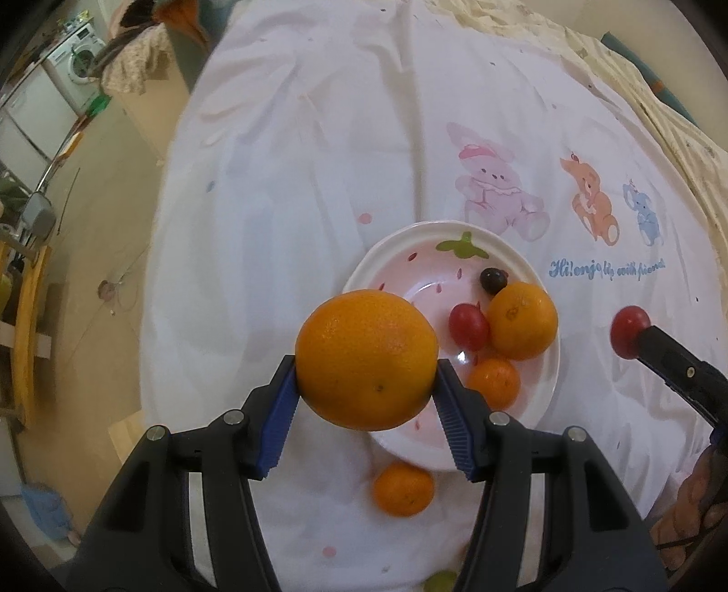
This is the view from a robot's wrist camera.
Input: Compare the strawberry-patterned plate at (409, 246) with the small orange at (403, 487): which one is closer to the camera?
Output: The small orange.
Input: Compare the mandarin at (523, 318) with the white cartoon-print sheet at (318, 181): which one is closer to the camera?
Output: The mandarin.
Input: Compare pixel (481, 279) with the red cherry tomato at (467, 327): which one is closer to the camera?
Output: The red cherry tomato at (467, 327).
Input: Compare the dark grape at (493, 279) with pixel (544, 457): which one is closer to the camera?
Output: Pixel (544, 457).
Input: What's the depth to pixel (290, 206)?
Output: 21.8 cm.
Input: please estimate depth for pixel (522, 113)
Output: 30.3 cm.
